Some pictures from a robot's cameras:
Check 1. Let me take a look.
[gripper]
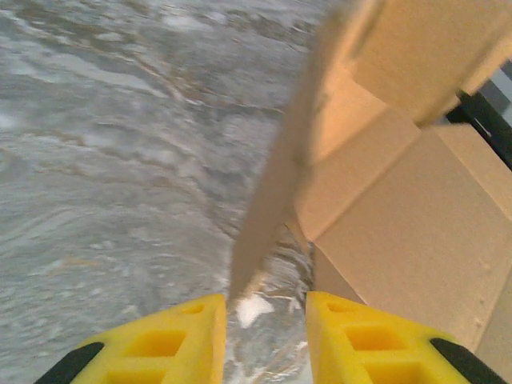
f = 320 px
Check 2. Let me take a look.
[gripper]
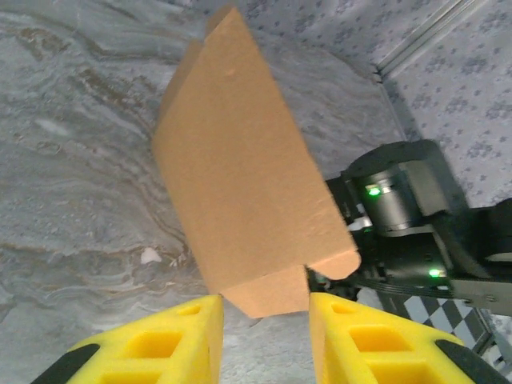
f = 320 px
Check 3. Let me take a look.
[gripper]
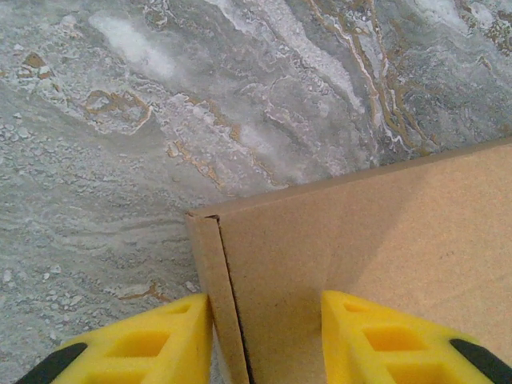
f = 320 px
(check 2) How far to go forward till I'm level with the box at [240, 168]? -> 164mm
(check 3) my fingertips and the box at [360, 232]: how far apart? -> 38mm
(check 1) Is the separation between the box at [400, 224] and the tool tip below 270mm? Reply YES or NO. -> YES
